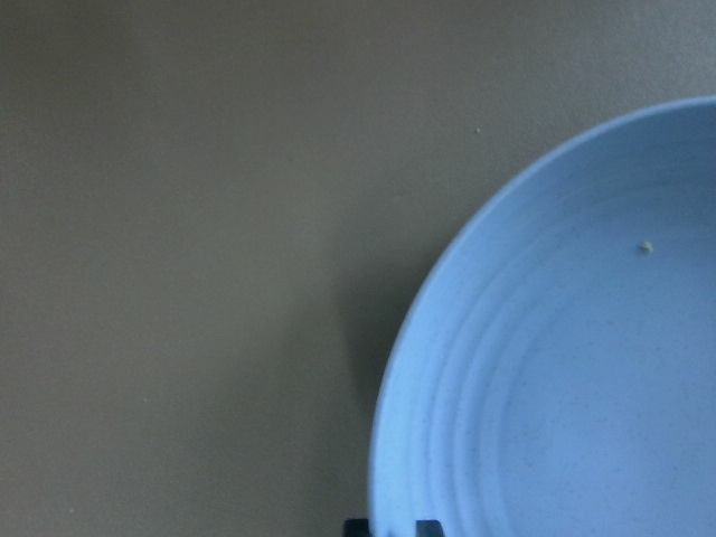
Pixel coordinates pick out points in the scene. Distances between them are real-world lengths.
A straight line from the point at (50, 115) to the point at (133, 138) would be 2.8 cm long.
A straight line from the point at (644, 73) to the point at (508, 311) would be 9.7 cm long.
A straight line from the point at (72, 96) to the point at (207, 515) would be 14.5 cm long.
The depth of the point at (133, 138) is 17.2 cm.
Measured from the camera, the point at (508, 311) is 16.9 cm away.
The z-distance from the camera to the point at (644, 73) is 18.0 cm.
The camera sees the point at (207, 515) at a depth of 17.1 cm.
